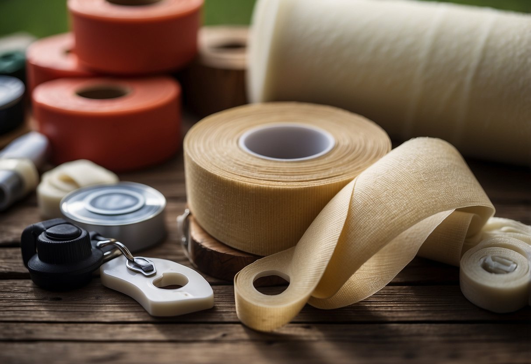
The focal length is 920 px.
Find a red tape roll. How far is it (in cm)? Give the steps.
Pixel: (110, 120)
Opposite edges: (34, 116), (180, 124)
Size in the image = sqrt((180 - 34)^2 + (124 - 116)^2) = 146 px
Physical size: about 8.1 cm
Depth = focal length * physical size / size in the image = 920 * 8.1 / 146 = 51.0 cm
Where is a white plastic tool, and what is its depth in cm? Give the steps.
Pixel: (158, 285)
Opposite edges: (100, 268), (213, 301)
Size in the image = sqrt((213 - 100)^2 + (301 - 268)^2) = 118 px
Physical size: about 5.1 cm
Depth = focal length * physical size / size in the image = 920 * 5.1 / 118 = 39.8 cm
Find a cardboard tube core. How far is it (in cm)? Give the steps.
Pixel: (287, 142)
Opposite edges: (238, 142), (335, 142)
Size in the image = 335 - 238 = 97 px
Physical size: about 4.8 cm
Depth = focal length * physical size / size in the image = 920 * 4.8 / 97 = 45.5 cm
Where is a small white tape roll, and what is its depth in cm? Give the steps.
Pixel: (68, 183)
Opposite edges: (37, 201), (101, 166)
Size in the image = sqrt((101 - 37)^2 + (201 - 166)^2) = 73 px
Physical size: about 3.7 cm
Depth = focal length * physical size / size in the image = 920 * 3.7 / 73 = 46.6 cm
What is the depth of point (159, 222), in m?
0.44
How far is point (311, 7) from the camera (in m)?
0.51
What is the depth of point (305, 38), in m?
0.51
